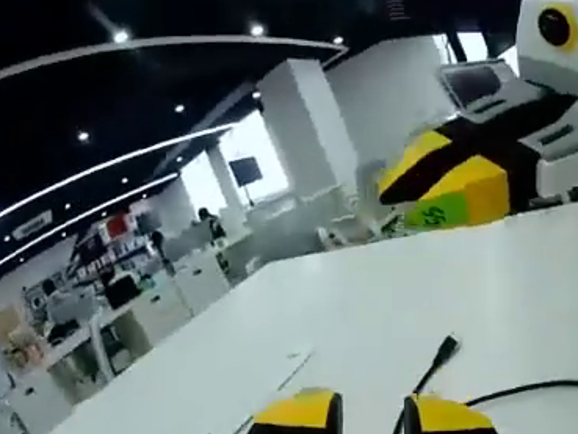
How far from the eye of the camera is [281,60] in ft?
14.800

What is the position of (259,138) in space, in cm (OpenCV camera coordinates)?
(-56.9, -139.9, 585.0)

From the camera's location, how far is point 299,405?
9.0 cm

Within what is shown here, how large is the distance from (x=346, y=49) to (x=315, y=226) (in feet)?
10.498

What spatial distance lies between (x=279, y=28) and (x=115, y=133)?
2.709 metres

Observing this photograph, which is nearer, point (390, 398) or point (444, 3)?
point (390, 398)

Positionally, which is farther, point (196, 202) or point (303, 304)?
point (196, 202)

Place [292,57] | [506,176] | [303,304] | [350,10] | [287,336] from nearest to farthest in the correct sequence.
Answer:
1. [506,176]
2. [287,336]
3. [303,304]
4. [350,10]
5. [292,57]

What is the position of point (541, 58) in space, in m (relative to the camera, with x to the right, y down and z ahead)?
(0.128, -0.090, 0.124)

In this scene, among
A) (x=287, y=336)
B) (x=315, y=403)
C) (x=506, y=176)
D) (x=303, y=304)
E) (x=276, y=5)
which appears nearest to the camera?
(x=315, y=403)

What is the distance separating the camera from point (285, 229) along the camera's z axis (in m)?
2.967

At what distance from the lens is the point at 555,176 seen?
0.364 ft

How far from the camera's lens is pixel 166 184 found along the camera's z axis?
6.823 metres

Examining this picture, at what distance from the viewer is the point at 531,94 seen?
14.0 centimetres

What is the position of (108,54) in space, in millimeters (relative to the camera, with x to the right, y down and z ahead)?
(-1889, -1585, 2650)

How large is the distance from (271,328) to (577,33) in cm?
68.1

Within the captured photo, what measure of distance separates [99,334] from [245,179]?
353.9 cm

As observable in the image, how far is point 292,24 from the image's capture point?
3.557 m

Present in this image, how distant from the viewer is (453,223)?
0.129 m

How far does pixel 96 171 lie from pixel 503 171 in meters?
6.199

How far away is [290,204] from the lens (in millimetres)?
3190

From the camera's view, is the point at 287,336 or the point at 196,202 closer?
the point at 287,336

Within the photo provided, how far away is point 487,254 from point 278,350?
0.420 metres
